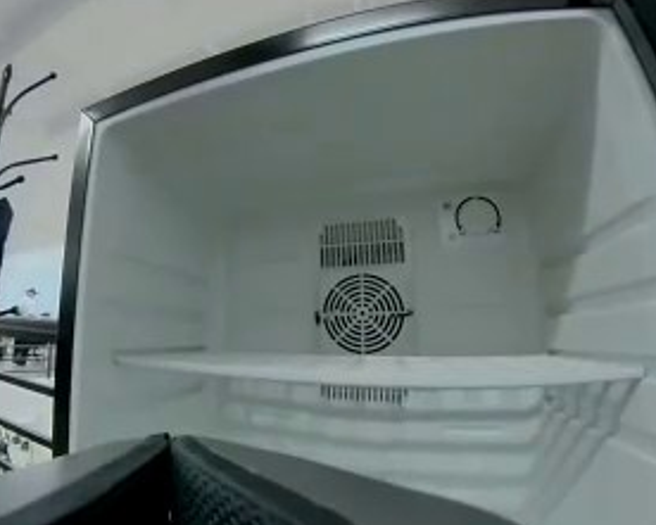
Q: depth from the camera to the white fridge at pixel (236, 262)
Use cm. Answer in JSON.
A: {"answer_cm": 46.7}
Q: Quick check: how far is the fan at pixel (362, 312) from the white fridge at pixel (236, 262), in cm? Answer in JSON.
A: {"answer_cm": 17.1}
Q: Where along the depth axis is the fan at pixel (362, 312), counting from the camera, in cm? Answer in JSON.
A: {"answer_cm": 43.1}
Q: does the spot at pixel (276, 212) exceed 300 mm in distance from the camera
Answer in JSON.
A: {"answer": true}
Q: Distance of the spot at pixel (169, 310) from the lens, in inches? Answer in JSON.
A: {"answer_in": 14.7}
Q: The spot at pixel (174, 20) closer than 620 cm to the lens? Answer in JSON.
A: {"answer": true}
